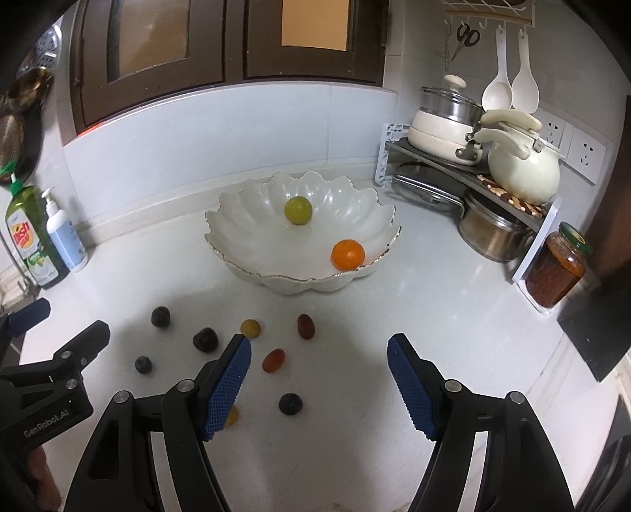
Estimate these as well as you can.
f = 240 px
To make the green fruit at (x=299, y=210) as far from the camera as the dark round berry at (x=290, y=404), which way would the green fruit at (x=299, y=210) need to move, toward the camera or away from the camera?
toward the camera

With two side-by-side cameras at this spot, which would have the smaller pixel offset between views: the dark round berry or the green fruit at (x=299, y=210)?
the green fruit

Moving your eyes downward from the top of the picture, which do you hit first: the dark round berry or the orange fruit at (x=347, y=255)?
the orange fruit

